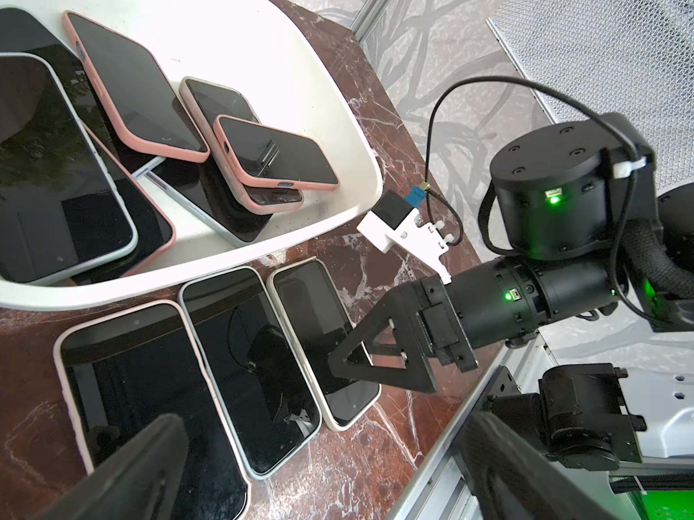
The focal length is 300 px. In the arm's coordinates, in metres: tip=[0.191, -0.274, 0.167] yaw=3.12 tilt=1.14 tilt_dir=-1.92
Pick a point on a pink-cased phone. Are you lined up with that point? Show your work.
Pink-cased phone: at (133, 141)
Going straight down, the gripper lands at: (197, 446)
Offset right in the image ≈ -0.097 m
Offset up in the image ≈ 0.180 m
Image right, in the arm's axes = (cos(yaw), sin(yaw)) = (cos(3.12), sin(3.12)) = (-1.000, 0.022)
Image up, in the arm's axes = (-sin(yaw), cos(yaw)) = (-0.022, -1.000)
Move = offset right × image right + offset up × image up = -0.097 × (-1.000, 0.022) + 0.180 × (-0.022, -1.000) = (0.093, -0.182) m
New position = tip + move = (0.191, -0.274) + (0.093, -0.182) = (0.284, -0.456) m
Distance to move = √(0.093² + (-0.182)²) = 0.204 m
Lined up (within 0.02 m)? 0.204 ≥ 0.02, so no
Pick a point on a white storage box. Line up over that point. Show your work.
White storage box: at (233, 42)
Going straight down, the gripper lands at: (197, 446)
Offset right in the image ≈ -0.055 m, ignoring height (the point only appears right of the landing spot because of the viewpoint)
Offset up in the image ≈ 0.403 m
Image right, in the arm's axes = (cos(yaw), sin(yaw)) = (cos(3.12), sin(3.12)) = (-1.000, 0.022)
Image up, in the arm's axes = (-sin(yaw), cos(yaw)) = (-0.022, -1.000)
Move = offset right × image right + offset up × image up = -0.055 × (-1.000, 0.022) + 0.403 × (-0.022, -1.000) = (0.046, -0.404) m
New position = tip + move = (0.191, -0.274) + (0.046, -0.404) = (0.237, -0.678) m
Distance to move = √(0.046² + (-0.404)²) = 0.407 m
Lined up before moving (within 0.02 m)? 0.407 ≥ 0.02, so no
